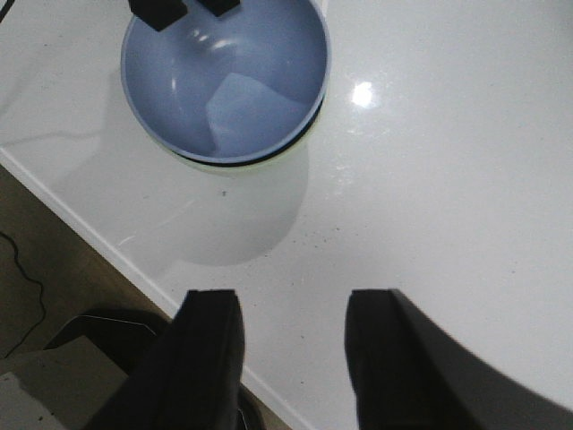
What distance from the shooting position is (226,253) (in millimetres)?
327

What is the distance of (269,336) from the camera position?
30.8 centimetres

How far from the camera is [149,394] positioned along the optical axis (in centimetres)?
7.9

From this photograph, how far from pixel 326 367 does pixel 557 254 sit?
7.37 inches

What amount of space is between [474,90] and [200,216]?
0.803 feet

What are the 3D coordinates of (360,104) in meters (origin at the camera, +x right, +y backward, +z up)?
(0.063, -0.364, 0.083)

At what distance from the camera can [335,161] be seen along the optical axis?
34.9 cm

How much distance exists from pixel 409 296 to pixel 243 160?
6.04 inches

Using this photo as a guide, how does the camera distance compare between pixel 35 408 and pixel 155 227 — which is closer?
pixel 155 227

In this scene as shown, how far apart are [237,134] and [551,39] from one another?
11.11 inches

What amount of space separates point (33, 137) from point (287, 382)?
27.4 cm

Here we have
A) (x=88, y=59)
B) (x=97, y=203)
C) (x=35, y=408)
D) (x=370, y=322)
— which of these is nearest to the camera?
(x=370, y=322)

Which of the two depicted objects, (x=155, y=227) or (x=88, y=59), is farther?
(x=88, y=59)

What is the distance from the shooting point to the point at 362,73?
37.3 cm

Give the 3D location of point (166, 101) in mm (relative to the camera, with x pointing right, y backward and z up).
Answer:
(-87, -327, 76)

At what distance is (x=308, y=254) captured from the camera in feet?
1.07

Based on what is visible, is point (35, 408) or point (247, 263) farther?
point (35, 408)

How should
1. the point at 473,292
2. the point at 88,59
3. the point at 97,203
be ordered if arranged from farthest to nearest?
the point at 88,59 > the point at 97,203 > the point at 473,292

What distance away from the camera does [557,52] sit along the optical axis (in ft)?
1.24

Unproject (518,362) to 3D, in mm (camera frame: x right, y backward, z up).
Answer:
(159, -302, -107)

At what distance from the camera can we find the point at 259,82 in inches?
13.73

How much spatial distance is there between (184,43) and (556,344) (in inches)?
13.39

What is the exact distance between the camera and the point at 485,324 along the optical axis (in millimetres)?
309
